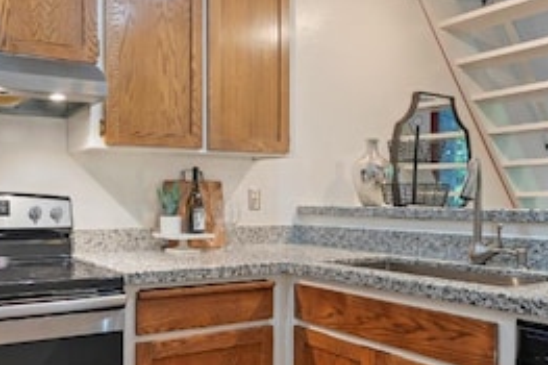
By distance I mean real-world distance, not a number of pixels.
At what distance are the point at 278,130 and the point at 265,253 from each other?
1.84 feet

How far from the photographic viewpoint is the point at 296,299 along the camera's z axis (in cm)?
217

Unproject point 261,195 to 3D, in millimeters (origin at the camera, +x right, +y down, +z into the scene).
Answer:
(-87, 69, 2881)

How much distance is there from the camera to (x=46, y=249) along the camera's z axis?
6.84 ft

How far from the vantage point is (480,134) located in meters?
3.69

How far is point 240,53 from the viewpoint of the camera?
2.42m

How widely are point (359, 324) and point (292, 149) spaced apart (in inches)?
42.8

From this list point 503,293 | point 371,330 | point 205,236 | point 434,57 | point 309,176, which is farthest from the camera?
point 434,57

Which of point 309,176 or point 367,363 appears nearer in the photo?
point 367,363

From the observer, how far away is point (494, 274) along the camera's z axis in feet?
7.16

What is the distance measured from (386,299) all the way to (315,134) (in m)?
1.41

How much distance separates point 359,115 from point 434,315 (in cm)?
177

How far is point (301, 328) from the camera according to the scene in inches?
84.5

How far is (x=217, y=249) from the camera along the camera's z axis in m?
2.55

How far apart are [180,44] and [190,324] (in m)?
1.12

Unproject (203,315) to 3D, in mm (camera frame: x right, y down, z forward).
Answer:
(-266, 485, 1948)

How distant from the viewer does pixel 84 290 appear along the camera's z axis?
5.40 feet

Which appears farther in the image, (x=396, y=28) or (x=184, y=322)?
(x=396, y=28)

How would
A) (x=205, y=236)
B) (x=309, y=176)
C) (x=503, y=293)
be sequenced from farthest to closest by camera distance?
(x=309, y=176)
(x=205, y=236)
(x=503, y=293)

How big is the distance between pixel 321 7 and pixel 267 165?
95 centimetres

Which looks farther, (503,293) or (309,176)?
(309,176)

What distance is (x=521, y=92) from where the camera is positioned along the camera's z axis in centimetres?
322

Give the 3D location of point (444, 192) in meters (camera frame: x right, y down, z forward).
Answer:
(0.84, 0.06, 3.04)
